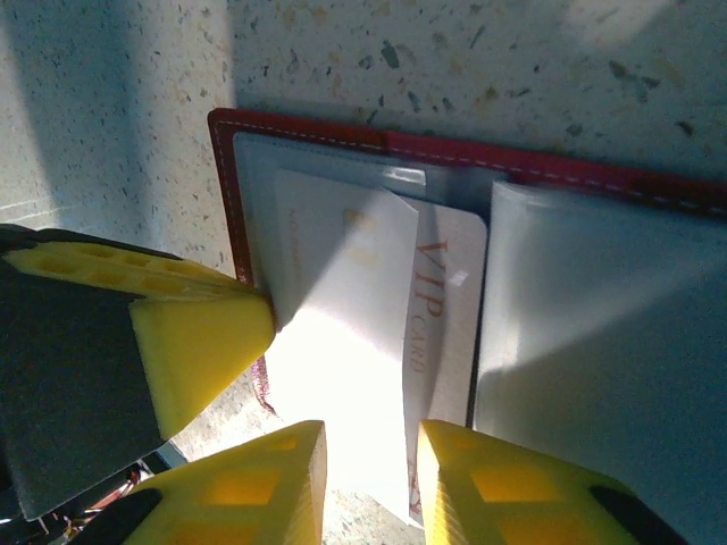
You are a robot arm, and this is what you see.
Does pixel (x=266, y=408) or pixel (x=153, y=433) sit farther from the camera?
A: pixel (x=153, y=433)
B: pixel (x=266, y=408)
B
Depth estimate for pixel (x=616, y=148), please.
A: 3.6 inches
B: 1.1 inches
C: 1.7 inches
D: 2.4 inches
D
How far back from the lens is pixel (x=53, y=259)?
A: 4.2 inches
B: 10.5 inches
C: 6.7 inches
A
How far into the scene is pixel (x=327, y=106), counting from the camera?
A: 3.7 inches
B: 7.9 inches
A
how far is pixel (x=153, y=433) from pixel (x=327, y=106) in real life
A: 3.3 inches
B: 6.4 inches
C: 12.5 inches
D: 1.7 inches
A
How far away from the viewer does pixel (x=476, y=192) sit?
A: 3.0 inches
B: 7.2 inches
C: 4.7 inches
A
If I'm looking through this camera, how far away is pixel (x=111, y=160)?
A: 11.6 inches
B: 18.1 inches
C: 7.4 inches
C
